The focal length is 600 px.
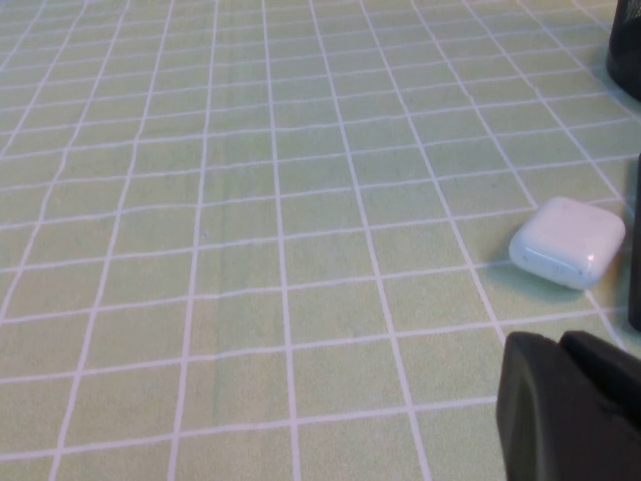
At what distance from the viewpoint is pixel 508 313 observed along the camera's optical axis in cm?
28.6

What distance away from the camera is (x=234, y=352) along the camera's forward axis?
0.919 ft

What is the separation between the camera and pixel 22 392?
10.72 inches

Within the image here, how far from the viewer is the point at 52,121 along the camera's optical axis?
0.46 meters

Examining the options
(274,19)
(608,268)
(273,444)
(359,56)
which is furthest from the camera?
(274,19)

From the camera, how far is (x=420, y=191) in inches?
14.22

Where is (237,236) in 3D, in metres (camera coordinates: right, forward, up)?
(-0.045, 0.343, 0.007)

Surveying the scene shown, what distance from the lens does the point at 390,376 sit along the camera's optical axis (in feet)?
0.86

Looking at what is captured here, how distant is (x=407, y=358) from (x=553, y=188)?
0.15 m

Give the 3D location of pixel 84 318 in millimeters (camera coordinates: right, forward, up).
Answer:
(-116, 304, -35)

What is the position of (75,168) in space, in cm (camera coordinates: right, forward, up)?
(-16.1, 40.7, 5.3)

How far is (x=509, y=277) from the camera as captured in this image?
0.30 metres

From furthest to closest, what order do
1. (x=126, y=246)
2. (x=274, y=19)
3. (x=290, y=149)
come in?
1. (x=274, y=19)
2. (x=290, y=149)
3. (x=126, y=246)

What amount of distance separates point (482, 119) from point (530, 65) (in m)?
0.09

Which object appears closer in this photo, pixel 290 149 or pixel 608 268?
pixel 608 268

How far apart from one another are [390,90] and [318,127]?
0.234 feet

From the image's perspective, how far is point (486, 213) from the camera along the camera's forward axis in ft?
1.12

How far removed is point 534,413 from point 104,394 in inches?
8.97

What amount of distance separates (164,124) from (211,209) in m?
0.11

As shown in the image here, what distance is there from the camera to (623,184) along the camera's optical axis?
35.1 cm

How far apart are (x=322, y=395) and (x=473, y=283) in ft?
0.32

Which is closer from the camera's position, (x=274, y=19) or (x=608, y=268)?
(x=608, y=268)

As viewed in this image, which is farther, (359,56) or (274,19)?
(274,19)
